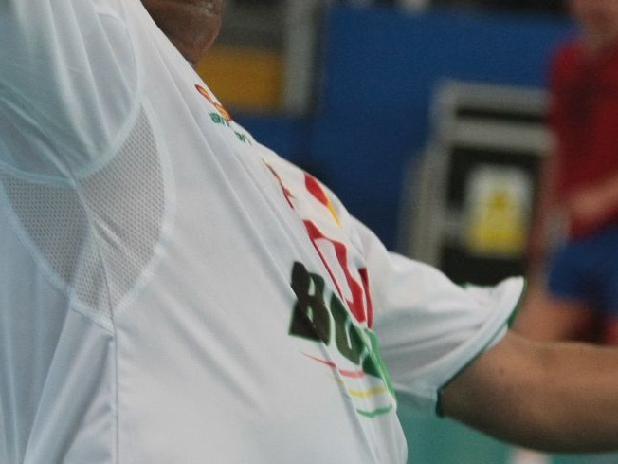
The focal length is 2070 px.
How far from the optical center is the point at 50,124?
7.08 ft

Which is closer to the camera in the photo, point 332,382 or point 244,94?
point 332,382

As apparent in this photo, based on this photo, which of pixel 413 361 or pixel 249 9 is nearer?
pixel 413 361

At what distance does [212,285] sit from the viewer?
2.26 metres

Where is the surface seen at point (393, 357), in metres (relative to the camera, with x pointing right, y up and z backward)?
(0.11, -0.17, -2.77)

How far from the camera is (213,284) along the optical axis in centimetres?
226

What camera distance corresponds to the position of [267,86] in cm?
1389

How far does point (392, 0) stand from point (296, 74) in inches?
33.4

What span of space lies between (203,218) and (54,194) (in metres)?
0.17

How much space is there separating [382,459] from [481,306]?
48cm

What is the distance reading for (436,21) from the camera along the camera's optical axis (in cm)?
1302

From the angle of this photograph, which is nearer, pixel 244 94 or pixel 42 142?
pixel 42 142

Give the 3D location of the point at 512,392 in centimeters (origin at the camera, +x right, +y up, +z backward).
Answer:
(28, -22, -281)

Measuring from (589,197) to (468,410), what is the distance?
545 centimetres

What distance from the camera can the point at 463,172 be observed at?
12.4 m

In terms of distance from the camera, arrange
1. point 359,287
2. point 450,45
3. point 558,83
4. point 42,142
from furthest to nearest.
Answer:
1. point 450,45
2. point 558,83
3. point 359,287
4. point 42,142

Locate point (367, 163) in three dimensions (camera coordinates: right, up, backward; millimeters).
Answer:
(371, 434, -13187)

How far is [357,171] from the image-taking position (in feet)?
43.3

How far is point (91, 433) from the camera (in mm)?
2213

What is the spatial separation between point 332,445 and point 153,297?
26 cm

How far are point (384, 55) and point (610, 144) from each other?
4.85m

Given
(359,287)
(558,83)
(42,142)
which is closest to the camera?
(42,142)

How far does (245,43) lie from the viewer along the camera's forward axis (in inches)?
557
